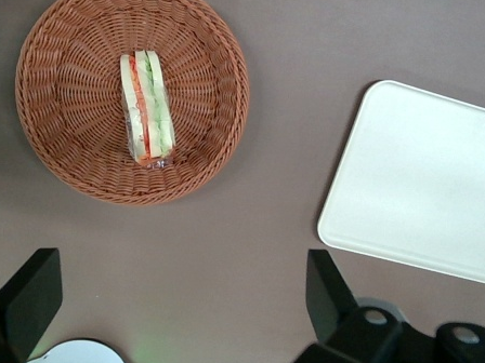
left or right of the jaws: the sandwich located at [147, 105]
Answer:
left
How much distance separates the camera from the sandwich located at [147, 105]? Roughly is fine.
Answer:
50cm
